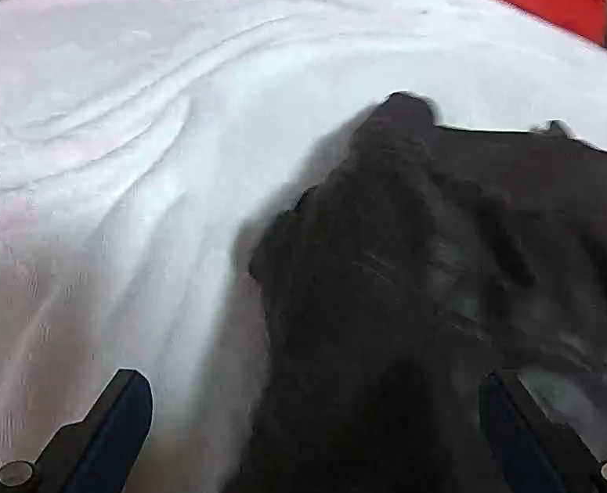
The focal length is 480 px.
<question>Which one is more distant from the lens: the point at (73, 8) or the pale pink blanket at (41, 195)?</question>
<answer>The point at (73, 8).</answer>
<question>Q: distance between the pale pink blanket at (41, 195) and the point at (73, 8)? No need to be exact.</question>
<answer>Approximately 28 cm.</answer>
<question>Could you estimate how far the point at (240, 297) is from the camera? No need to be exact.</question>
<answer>Approximately 21 cm.</answer>
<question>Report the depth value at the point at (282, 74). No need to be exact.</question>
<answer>Approximately 34 cm.</answer>
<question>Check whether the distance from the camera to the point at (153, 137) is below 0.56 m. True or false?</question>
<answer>True.</answer>
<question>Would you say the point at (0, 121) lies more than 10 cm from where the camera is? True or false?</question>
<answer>True.</answer>
